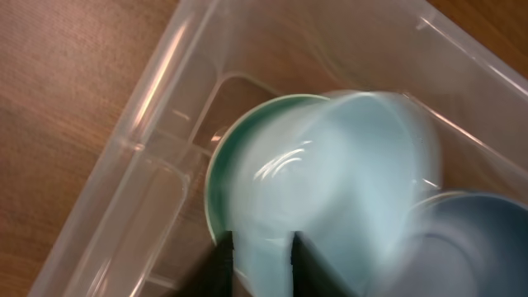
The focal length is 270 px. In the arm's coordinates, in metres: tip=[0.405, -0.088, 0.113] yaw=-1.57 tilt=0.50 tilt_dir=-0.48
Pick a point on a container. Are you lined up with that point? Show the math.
Container: at (246, 52)
Spot straight below the gripper: (226, 187)
Error right in the image ≈ 0.015 m
Error up in the image ≈ 0.109 m
Image right, in the arm's axes = (cos(yaw), sin(yaw)) = (cos(-1.57), sin(-1.57)) = (0.001, -1.000)
Image up, in the arm's axes = (-sin(yaw), cos(yaw)) = (1.000, 0.001)
Move = error right × image right + error up × image up = 0.015 × (0.001, -1.000) + 0.109 × (1.000, 0.001) = (0.109, -0.015) m
New position = tip + move = (0.405, -0.088) + (0.109, -0.015) = (0.514, -0.103) m
Length of the move = √(0.109² + (-0.015)²) = 0.110 m
Lined up (within 0.02 m)? 0.110 ≥ 0.02, so no
